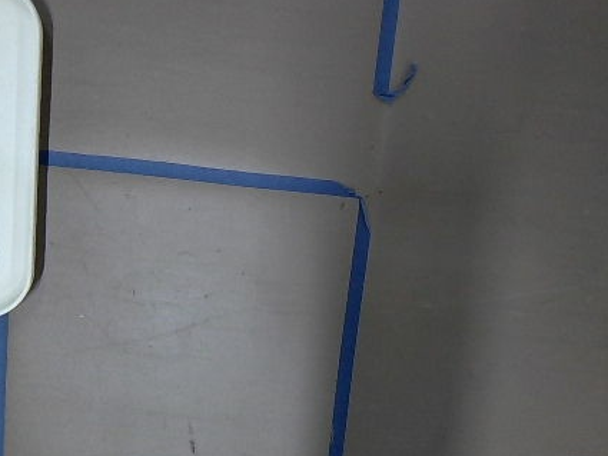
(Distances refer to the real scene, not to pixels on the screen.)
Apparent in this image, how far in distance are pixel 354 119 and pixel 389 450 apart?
0.776ft

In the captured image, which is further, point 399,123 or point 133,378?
point 133,378

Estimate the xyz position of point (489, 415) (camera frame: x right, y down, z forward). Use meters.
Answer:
(0.132, 0.134, 0.469)

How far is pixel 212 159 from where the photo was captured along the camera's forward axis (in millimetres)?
443

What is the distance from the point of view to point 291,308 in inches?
18.04

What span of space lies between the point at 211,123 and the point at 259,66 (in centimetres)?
4.9

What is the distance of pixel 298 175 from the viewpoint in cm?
44.4

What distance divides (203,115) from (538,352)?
0.282 metres

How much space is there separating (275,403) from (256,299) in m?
0.077

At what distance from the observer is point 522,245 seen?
449mm

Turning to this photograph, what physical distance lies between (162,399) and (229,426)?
5.1 cm

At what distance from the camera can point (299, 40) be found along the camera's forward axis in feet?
1.411

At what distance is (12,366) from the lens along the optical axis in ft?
1.533

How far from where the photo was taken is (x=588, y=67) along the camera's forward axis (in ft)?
1.412

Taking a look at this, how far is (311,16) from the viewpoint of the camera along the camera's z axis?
42.8 centimetres

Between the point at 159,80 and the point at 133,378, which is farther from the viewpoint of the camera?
the point at 133,378

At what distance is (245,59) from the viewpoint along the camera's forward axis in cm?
43.3

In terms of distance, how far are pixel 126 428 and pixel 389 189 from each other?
25.1 centimetres

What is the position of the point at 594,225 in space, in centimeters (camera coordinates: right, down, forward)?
(19.7, -0.2, 44.6)

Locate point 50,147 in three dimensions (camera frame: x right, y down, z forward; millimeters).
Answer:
(-167, -53, 443)

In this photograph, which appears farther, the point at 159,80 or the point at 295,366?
the point at 295,366
